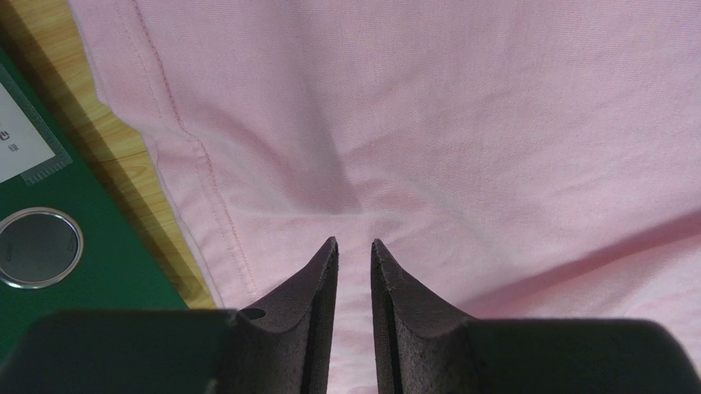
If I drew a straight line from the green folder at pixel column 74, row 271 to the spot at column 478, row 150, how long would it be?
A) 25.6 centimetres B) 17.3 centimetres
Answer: B
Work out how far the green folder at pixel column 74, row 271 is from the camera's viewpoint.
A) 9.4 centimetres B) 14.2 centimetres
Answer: B
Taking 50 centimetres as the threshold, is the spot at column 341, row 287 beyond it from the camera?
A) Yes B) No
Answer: B
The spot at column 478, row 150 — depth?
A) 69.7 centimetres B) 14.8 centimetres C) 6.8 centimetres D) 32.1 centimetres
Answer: B
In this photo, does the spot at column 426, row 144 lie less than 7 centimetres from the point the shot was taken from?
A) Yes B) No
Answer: B
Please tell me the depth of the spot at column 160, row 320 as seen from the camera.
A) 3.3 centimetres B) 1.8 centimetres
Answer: A
